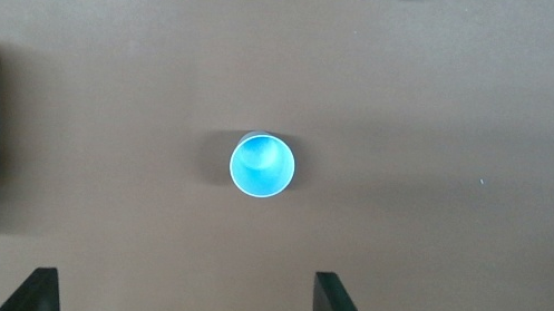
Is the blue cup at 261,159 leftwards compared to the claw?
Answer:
No
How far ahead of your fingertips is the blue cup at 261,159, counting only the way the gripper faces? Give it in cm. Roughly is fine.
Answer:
Around 43 centimeters to go.
